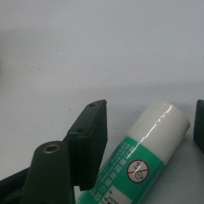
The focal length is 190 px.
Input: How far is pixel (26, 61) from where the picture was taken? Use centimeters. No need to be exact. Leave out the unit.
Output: 17
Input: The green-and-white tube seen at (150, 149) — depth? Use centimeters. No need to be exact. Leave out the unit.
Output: 8
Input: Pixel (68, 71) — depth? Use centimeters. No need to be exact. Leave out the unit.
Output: 15
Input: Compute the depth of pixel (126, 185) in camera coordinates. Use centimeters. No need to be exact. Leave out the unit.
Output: 8
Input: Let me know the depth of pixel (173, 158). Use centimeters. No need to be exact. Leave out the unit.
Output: 10
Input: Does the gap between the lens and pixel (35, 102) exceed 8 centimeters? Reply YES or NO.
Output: YES
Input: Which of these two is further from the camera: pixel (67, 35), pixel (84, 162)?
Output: pixel (67, 35)
